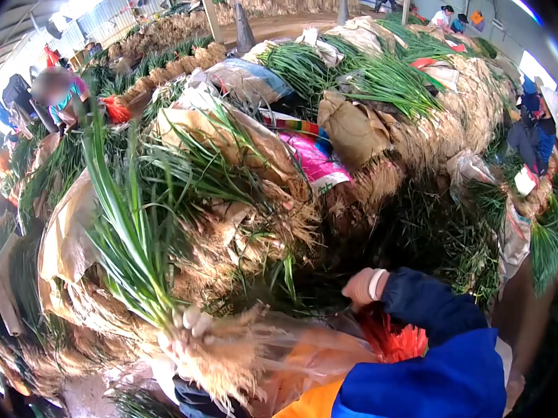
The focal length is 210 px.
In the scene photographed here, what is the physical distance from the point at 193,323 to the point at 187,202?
0.33 meters

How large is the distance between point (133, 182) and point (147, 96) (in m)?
1.64

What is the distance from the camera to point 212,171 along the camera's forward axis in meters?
0.47

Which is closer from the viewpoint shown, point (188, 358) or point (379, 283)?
point (188, 358)

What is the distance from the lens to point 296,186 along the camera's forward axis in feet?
1.61

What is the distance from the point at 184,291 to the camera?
0.53 metres

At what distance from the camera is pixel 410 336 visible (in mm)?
382

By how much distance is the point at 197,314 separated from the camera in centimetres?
26.1

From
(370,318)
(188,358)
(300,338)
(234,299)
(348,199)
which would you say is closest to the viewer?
(188,358)

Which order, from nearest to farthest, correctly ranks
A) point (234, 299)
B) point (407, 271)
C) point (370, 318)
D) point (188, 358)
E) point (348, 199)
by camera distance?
1. point (188, 358)
2. point (407, 271)
3. point (370, 318)
4. point (234, 299)
5. point (348, 199)

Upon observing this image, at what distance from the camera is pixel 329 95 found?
702 millimetres

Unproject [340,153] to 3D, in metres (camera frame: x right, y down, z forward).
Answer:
(0.207, -0.183, 0.679)

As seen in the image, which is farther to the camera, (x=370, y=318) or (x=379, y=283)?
(x=370, y=318)

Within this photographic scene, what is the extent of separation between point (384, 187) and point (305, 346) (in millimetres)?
549

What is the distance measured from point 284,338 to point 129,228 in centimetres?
37.3

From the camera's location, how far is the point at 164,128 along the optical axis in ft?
2.02

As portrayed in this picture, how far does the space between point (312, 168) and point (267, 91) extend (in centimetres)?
53.4

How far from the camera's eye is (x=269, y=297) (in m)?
0.57

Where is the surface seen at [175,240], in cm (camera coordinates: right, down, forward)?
(-26.0, 8.1, 49.0)

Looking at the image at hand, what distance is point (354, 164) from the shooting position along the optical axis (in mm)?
669

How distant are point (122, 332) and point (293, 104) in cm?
102.1

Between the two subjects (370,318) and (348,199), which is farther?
(348,199)

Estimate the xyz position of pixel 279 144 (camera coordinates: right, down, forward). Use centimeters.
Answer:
(0.1, -15.1, 49.0)
